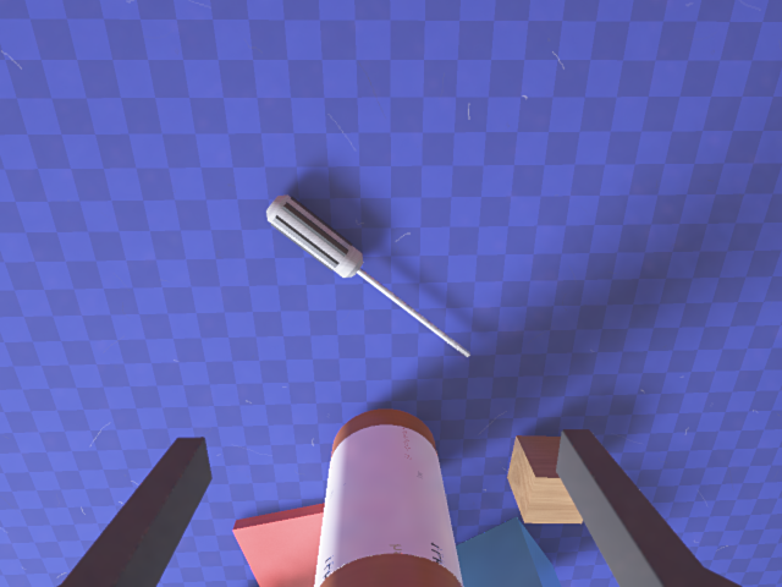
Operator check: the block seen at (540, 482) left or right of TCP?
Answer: Right
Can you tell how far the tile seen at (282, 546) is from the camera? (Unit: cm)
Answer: 28.3 centimetres
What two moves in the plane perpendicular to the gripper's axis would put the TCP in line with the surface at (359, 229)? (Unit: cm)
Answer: 1.2 centimetres left / 3.1 centimetres up
